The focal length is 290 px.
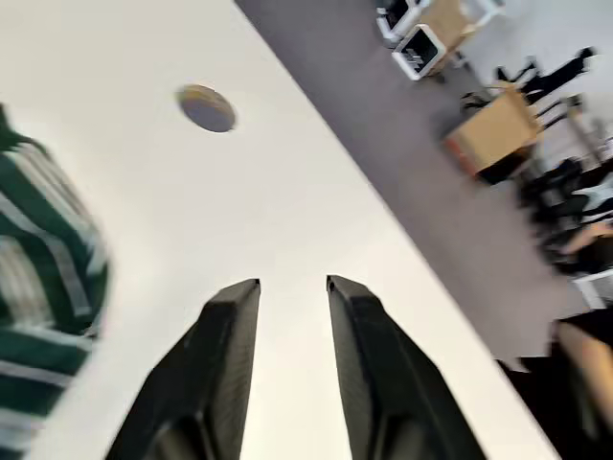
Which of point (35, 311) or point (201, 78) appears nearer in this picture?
point (35, 311)

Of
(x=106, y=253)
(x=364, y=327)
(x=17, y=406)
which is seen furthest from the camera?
(x=106, y=253)

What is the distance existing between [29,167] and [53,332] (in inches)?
4.33

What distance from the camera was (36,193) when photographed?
183mm

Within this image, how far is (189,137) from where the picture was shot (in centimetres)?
27.1

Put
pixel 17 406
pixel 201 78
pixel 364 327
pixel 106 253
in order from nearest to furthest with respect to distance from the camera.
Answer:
pixel 364 327, pixel 17 406, pixel 106 253, pixel 201 78

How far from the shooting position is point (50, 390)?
0.490ft

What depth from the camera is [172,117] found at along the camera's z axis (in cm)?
27.0

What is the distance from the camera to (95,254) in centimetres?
18.9

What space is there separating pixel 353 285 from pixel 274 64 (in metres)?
0.383

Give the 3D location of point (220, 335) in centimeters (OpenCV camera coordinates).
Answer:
(-1.9, 1.9, 6.5)

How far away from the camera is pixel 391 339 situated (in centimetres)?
6.6

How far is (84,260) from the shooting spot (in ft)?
0.604

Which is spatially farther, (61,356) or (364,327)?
(61,356)

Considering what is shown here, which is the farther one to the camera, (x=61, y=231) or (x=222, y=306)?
(x=61, y=231)

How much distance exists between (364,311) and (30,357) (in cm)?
17.9

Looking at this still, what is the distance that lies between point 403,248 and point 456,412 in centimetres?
32.2

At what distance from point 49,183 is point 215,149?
13.4 centimetres

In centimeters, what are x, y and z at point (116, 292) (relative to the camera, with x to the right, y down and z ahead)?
(-12.1, 2.8, 18.7)

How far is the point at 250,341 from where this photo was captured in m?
0.084

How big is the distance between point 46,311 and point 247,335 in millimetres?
153

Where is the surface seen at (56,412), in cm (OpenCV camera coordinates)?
(-12.8, 8.5, 14.9)

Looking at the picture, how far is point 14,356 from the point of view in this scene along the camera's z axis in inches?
5.69
